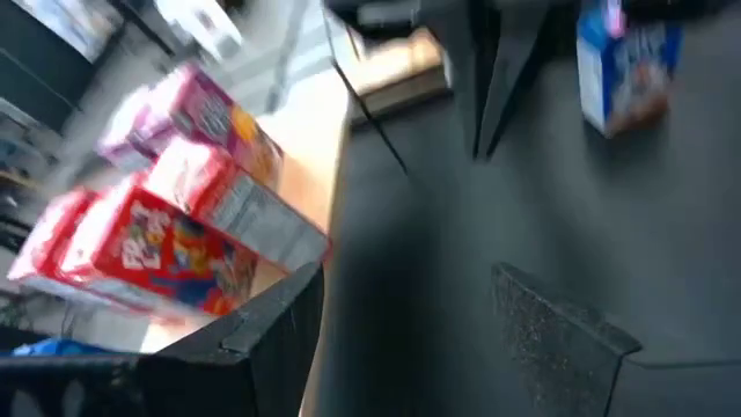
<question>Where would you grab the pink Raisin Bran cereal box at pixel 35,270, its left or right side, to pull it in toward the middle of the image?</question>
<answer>Right</answer>
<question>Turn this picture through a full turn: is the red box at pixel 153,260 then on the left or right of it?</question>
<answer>Left</answer>
